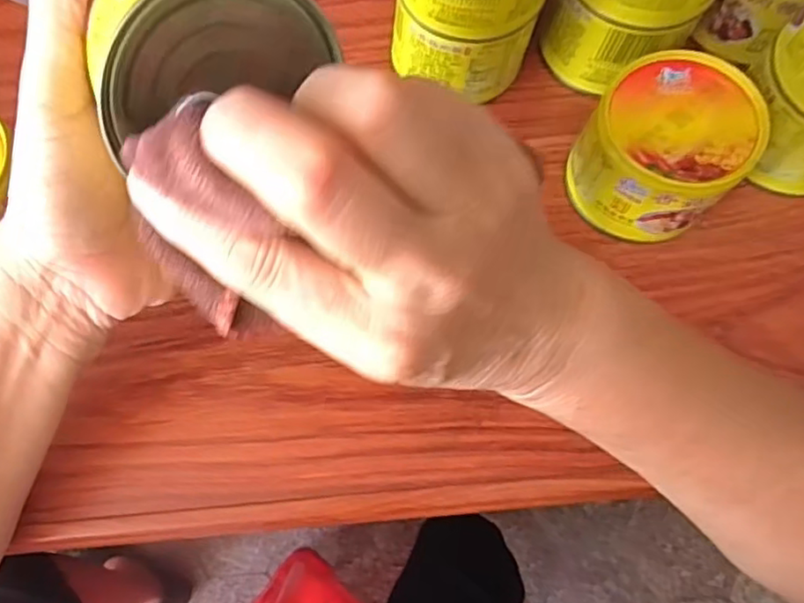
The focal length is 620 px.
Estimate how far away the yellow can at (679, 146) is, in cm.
29.7
